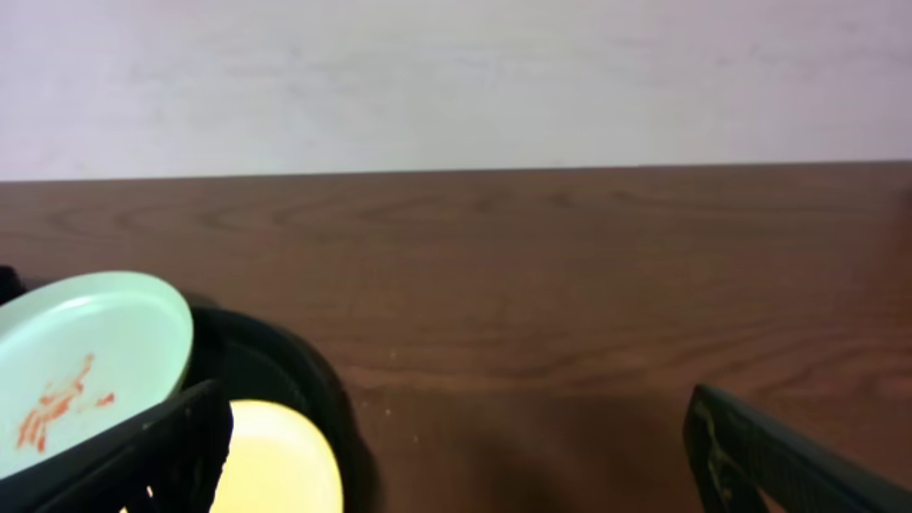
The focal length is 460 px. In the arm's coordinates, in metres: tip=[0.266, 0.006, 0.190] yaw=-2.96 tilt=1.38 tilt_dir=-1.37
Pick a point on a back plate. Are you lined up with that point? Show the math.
Back plate: at (86, 362)
Spot straight below the gripper: below the image
Error right in the image ≈ -0.296 m
Error up in the image ≈ 0.173 m
Image right, in the arm's axes = (cos(yaw), sin(yaw)) = (cos(-2.96), sin(-2.96)) = (-0.984, -0.181)
Image up, in the arm's axes = (-sin(yaw), cos(yaw)) = (0.181, -0.984)
Move = error right · image right + error up · image up = -0.296 · (-0.984, -0.181) + 0.173 · (0.181, -0.984) = (0.323, -0.117) m
New position = tip + move = (0.266, 0.006) + (0.323, -0.117) = (0.589, -0.111) m
Distance to move = √(0.323² + (-0.117)²) = 0.344 m
Lined up (within 0.02 m)? 0.344 ≥ 0.02, so no
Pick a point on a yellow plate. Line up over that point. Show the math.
Yellow plate: at (278, 456)
Spot straight below the gripper: below the image
Error right in the image ≈ -0.123 m
Error up in the image ≈ 0.097 m
Image right, in the arm's axes = (cos(yaw), sin(yaw)) = (cos(-2.96), sin(-2.96)) = (-0.984, -0.181)
Image up, in the arm's axes = (-sin(yaw), cos(yaw)) = (0.181, -0.984)
Move = error right · image right + error up · image up = -0.123 · (-0.984, -0.181) + 0.097 · (0.181, -0.984) = (0.139, -0.073) m
New position = tip + move = (0.266, 0.006) + (0.139, -0.073) = (0.405, -0.067) m
Distance to move = √(0.139² + (-0.073)²) = 0.157 m
Lined up before the move (within 0.02 m)? 0.157 ≥ 0.02, so no
